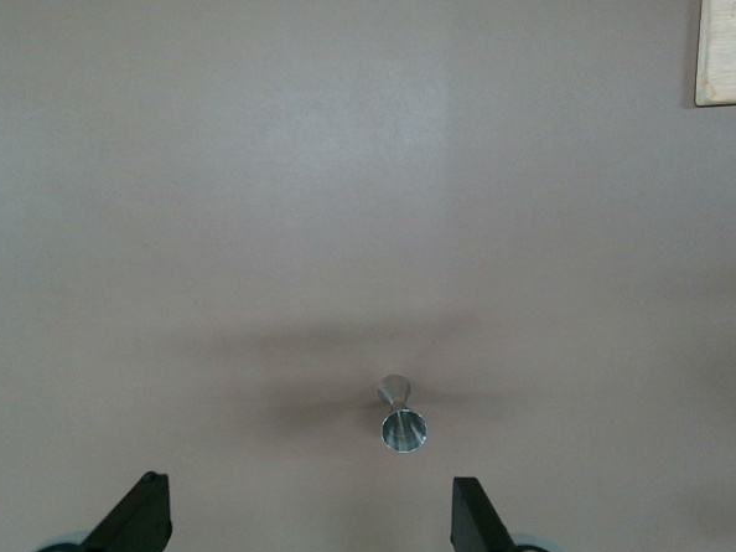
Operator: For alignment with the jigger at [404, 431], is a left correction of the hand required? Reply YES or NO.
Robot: NO
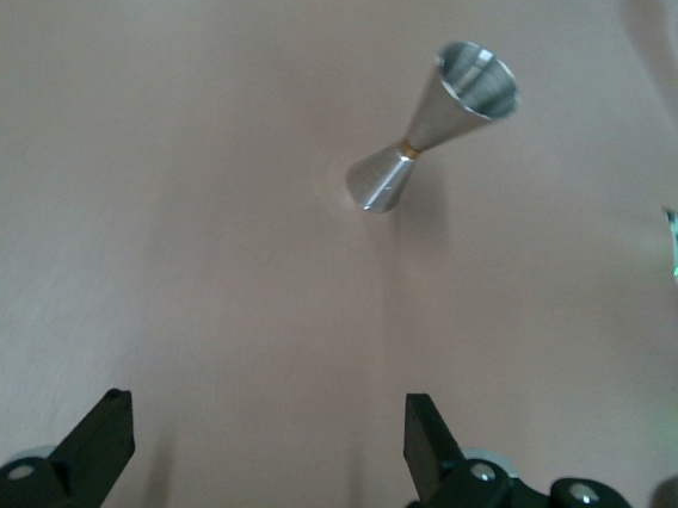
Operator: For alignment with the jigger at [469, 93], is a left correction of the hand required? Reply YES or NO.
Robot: NO
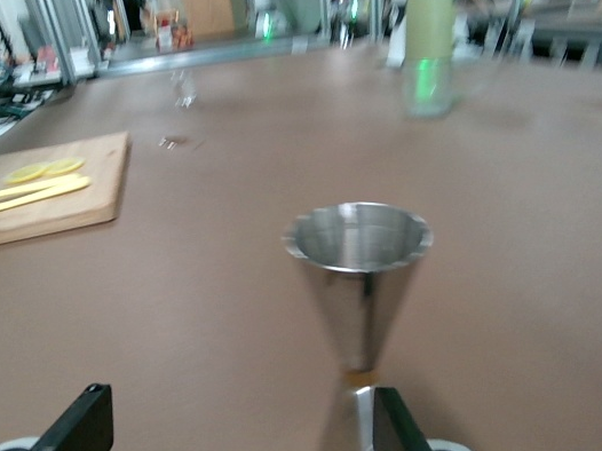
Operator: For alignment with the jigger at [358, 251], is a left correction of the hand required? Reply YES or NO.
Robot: NO
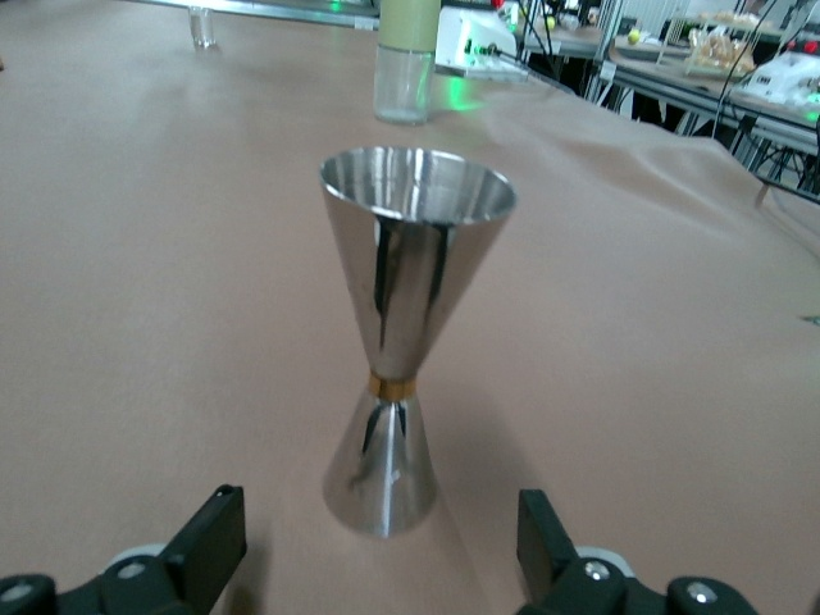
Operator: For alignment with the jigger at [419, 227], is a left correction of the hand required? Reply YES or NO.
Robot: NO
